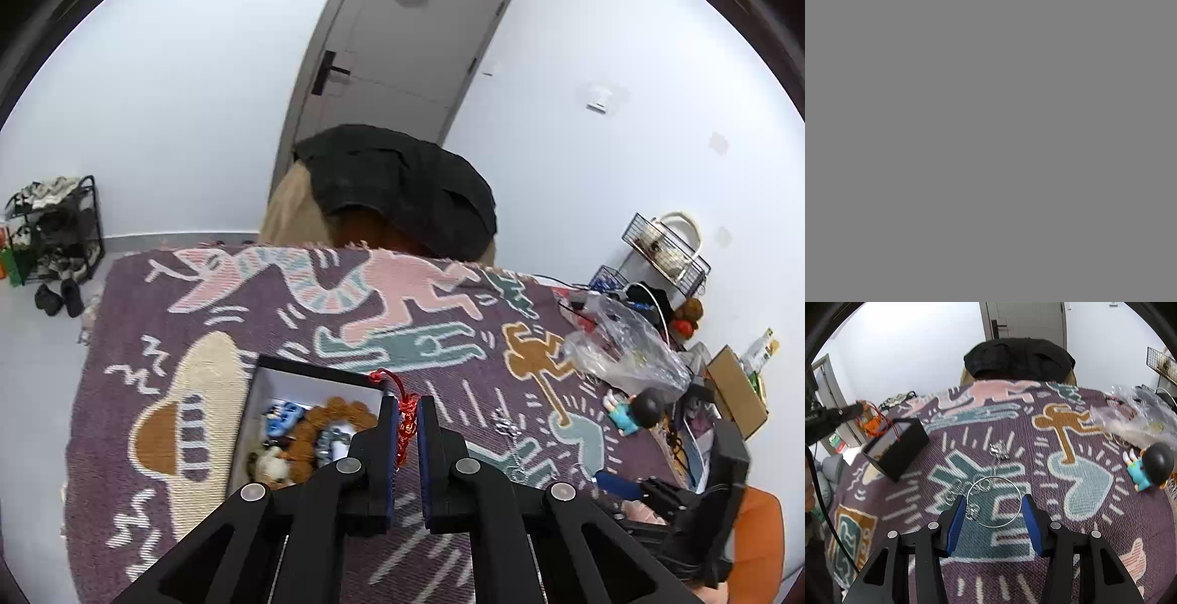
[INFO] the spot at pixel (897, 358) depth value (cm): 110.6
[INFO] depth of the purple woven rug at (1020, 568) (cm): 11.7
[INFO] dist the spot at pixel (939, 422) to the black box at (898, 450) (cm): 13.8
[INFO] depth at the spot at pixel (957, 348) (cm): 115.2
